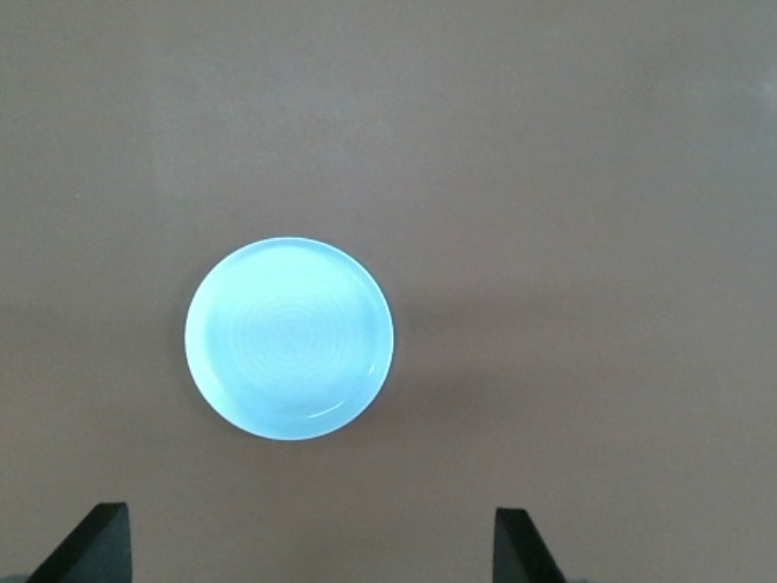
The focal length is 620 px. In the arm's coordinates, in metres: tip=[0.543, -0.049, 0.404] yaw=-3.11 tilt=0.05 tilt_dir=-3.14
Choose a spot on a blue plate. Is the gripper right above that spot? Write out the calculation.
Blue plate: at (288, 333)
Going straight down, the gripper lands at: (322, 310)
Offset right in the image ≈ -0.032 m
Offset up in the image ≈ -0.020 m
Image right, in the arm's axes = (cos(yaw), sin(yaw)) = (cos(-3.11), sin(-3.11)) = (-1.000, -0.032)
Image up, in the arm's axes = (-sin(yaw), cos(yaw)) = (0.032, -1.000)
Move = offset right × image right + offset up × image up = -0.032 × (-1.000, -0.032) + (-0.020) × (0.032, -1.000) = (0.031, 0.021) m
Target = tip + move = (0.543, -0.049) + (0.031, 0.021) = (0.574, -0.028) m
Distance to move = √(0.031² + 0.021²) = 0.037 m
Lined up (within 0.02 m)? 0.037 ≥ 0.02, so no
